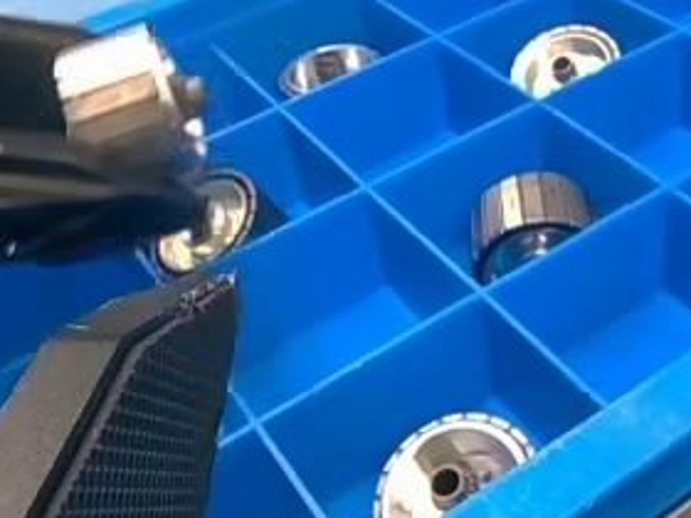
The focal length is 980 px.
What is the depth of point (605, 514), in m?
0.169
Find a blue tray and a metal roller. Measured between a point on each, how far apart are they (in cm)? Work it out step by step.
Blue tray: at (655, 344), depth: about 26.2 cm
Metal roller: at (529, 213), depth: about 26.3 cm
Gap in the image plane: about 4.9 cm
Depth gap = 26.3 - 26.2 = 0.1 cm
Straight-line distance = sqrt(gap in the image plane^2 + depth gap^2) = sqrt(4.9^2 + 0.1^2) = 4.9 cm
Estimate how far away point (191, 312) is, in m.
0.089
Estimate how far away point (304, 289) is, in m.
0.265
